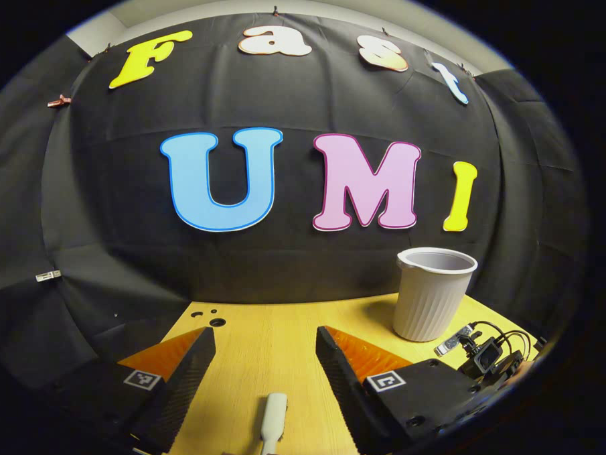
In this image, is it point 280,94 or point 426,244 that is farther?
point 426,244

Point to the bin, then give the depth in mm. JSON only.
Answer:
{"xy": [432, 296], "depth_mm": 392}

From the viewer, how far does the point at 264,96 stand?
0.44m

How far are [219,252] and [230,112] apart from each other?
1.325 feet

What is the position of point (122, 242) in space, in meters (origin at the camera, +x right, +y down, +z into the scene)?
(-0.497, 0.045, 0.442)

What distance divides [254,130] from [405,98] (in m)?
0.51

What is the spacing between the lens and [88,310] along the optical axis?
388 millimetres

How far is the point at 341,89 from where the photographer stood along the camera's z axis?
0.47m

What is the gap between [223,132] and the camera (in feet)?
1.42

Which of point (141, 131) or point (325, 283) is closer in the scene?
point (141, 131)

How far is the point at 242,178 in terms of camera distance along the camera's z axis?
0.47 meters

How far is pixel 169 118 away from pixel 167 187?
8.29 inches

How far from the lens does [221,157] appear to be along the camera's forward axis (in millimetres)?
446

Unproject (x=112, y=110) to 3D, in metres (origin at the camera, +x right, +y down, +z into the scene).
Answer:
(-0.517, -0.404, 0.337)

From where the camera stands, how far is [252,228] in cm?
50.9

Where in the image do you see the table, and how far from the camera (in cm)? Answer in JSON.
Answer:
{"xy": [363, 316], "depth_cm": 57.0}

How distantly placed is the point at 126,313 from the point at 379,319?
2.689 ft

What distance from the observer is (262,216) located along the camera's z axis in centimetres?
49.6

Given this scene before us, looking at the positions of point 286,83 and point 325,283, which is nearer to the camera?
point 286,83
